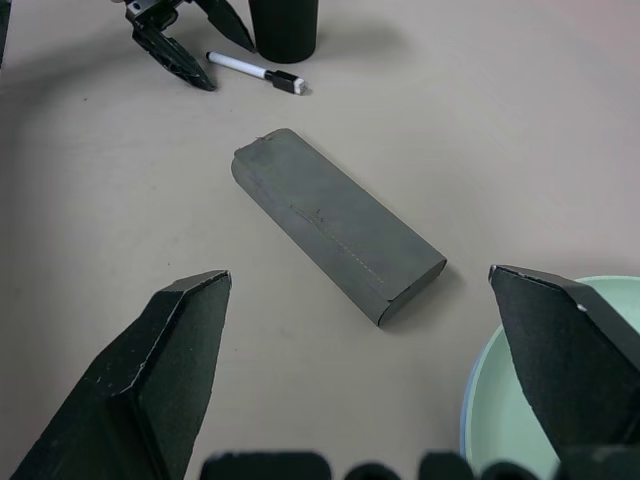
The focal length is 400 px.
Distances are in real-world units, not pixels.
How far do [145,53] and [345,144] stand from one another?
0.228 m

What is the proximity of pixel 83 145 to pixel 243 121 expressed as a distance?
0.126 metres

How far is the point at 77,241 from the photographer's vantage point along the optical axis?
25.5 centimetres

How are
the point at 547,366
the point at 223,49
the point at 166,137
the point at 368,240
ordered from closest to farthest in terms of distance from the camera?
the point at 547,366
the point at 368,240
the point at 166,137
the point at 223,49

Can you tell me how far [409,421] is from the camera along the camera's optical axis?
0.636ft

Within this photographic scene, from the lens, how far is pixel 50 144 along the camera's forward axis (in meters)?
0.307

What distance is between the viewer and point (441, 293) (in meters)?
0.234

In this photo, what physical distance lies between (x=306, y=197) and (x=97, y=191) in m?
0.155

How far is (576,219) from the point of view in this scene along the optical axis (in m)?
0.264

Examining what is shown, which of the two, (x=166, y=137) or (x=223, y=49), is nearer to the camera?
(x=166, y=137)

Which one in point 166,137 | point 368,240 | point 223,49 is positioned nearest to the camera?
point 368,240

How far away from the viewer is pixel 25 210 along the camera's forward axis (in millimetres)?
269

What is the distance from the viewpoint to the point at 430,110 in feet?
1.073

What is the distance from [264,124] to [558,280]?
0.895ft

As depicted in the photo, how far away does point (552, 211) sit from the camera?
0.268 meters

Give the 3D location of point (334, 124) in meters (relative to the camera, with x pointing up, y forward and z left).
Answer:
(0.094, 0.316, -0.016)

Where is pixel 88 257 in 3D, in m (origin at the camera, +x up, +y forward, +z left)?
(-0.011, 0.248, 0.143)

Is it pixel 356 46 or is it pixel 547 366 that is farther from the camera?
pixel 356 46

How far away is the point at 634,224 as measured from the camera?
0.263m

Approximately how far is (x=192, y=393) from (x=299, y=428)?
13.1 cm

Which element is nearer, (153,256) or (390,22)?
(153,256)

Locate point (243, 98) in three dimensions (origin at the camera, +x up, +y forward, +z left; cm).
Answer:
(12.2, 33.6, 6.0)

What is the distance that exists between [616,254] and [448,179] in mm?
116
